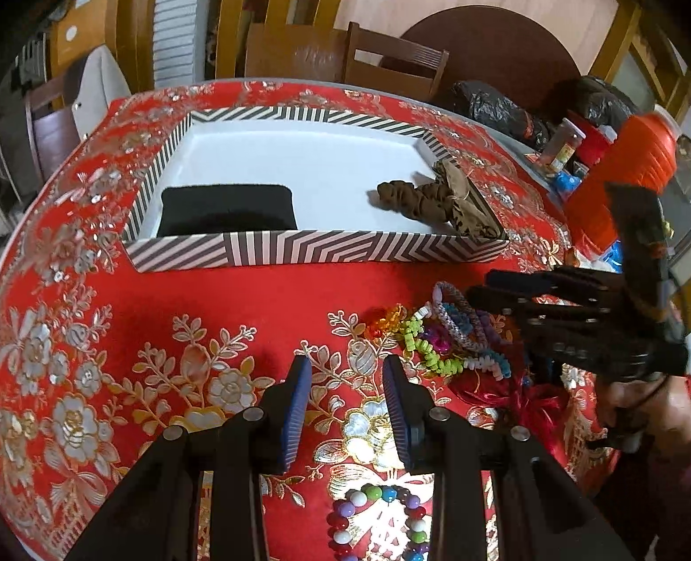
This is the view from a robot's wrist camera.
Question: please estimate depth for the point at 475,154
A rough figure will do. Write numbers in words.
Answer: forty-four centimetres

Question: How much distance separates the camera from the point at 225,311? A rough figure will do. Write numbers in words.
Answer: seventeen centimetres

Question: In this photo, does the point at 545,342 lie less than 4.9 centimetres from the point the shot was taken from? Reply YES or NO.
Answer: NO

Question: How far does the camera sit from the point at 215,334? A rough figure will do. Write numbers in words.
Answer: sixteen centimetres

